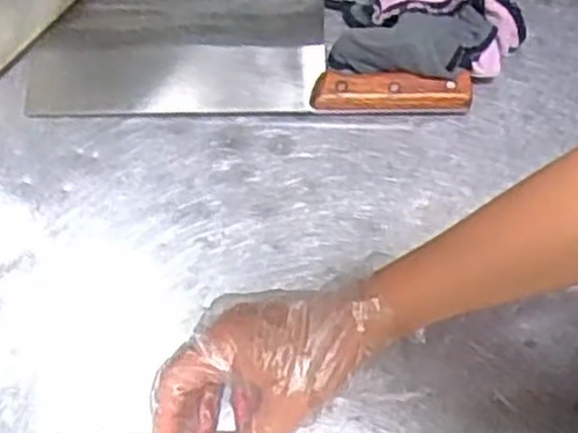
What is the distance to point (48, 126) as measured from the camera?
1.945ft

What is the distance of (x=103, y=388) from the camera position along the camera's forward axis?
526 mm

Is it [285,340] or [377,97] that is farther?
[377,97]

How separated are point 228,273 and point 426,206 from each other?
151 millimetres

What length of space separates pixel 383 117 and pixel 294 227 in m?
0.112

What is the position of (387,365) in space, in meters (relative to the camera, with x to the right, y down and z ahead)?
(0.067, 0.101, 0.526)

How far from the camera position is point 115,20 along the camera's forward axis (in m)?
0.616

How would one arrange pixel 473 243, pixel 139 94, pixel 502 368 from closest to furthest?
pixel 473 243 < pixel 502 368 < pixel 139 94

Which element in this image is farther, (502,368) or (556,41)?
(556,41)

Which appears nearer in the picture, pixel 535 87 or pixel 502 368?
pixel 502 368

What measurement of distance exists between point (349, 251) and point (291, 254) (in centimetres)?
4.1

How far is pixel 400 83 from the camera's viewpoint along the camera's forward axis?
57.3cm

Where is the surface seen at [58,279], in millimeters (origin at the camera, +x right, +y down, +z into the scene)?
(-160, 44, 553)

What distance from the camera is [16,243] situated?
560mm

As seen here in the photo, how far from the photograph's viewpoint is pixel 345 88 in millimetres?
575

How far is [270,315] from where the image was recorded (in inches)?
17.05

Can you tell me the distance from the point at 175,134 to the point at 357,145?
0.135m

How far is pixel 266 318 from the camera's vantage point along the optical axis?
43.2cm

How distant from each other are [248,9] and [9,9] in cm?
17.2

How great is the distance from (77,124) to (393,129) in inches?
9.31

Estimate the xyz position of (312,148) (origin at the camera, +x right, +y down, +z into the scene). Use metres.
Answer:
(0.017, -0.050, 0.584)

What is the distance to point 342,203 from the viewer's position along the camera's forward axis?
56.7cm

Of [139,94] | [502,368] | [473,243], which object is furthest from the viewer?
[139,94]
